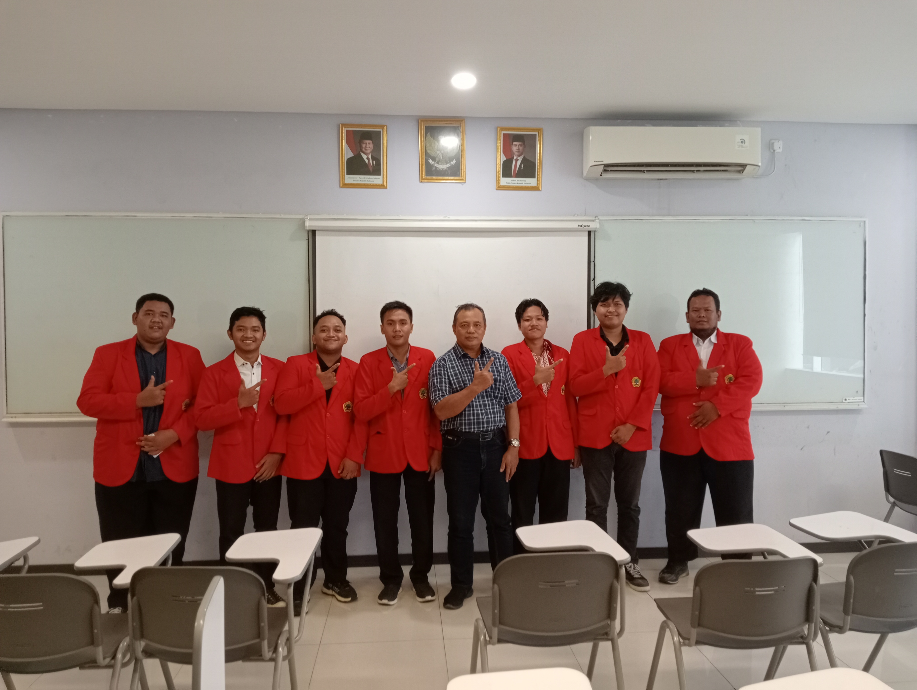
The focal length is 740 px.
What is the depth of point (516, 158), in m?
4.72
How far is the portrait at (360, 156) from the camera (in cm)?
465.4
